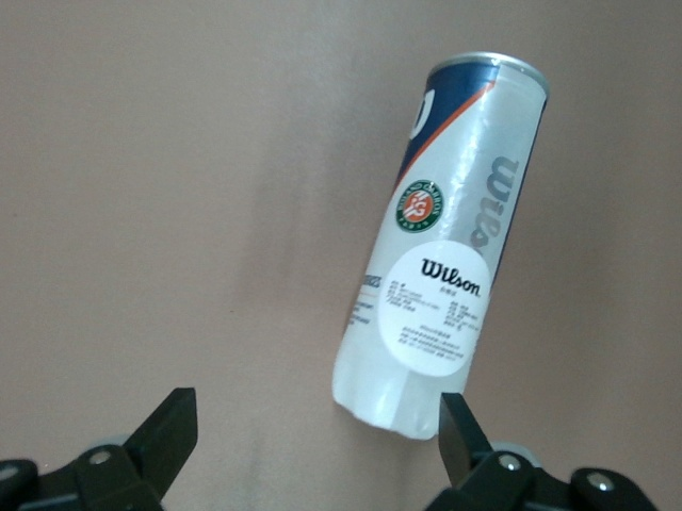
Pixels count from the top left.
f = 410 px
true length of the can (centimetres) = 20.9
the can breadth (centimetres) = 6.8
